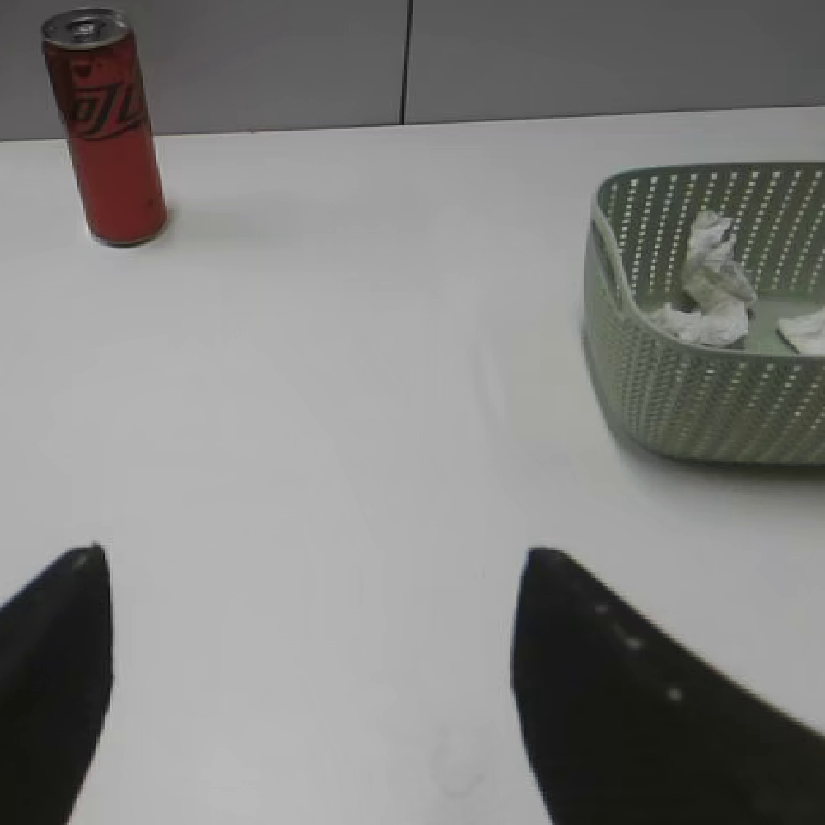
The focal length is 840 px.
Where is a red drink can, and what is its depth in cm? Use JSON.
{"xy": [107, 126], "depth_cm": 51.2}
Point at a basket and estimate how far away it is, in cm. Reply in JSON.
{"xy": [705, 406], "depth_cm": 38.9}
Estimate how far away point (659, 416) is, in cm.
40.7
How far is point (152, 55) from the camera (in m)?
0.65
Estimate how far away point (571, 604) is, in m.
0.10
